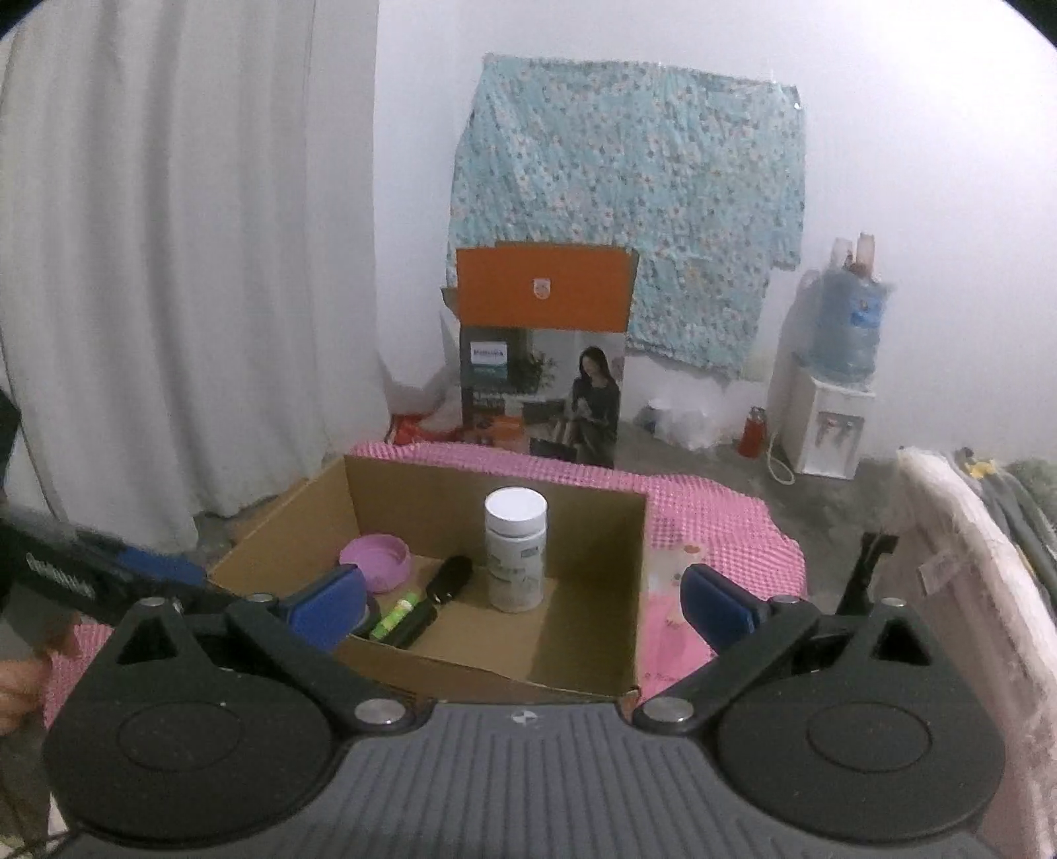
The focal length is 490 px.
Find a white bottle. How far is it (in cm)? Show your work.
Location: (516, 556)
Opposite edges: (486, 550), (546, 549)
Apparent size = sqrt((546 - 486)^2 + (550 - 549)^2) = 60 px
Actual size ≈ 4.9 cm
Depth = focal length * actual size / apparent size = 490 * 4.9 / 60 = 40.0 cm
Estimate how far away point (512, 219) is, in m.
1.684
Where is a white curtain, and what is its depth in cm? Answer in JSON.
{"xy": [185, 265], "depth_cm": 94.3}
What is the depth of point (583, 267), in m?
1.088
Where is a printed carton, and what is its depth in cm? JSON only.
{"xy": [542, 357], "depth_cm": 121.1}
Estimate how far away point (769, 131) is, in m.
1.287
